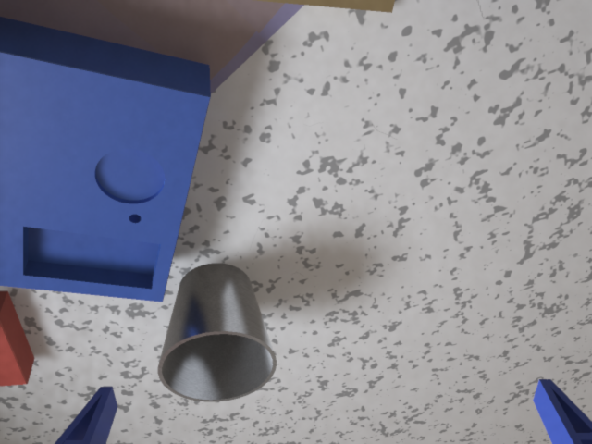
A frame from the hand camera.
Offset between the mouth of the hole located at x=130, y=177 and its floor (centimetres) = 0.4
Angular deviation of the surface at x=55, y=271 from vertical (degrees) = 0
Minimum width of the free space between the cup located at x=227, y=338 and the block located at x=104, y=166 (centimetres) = 1.4
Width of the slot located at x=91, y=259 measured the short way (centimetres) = 4.4
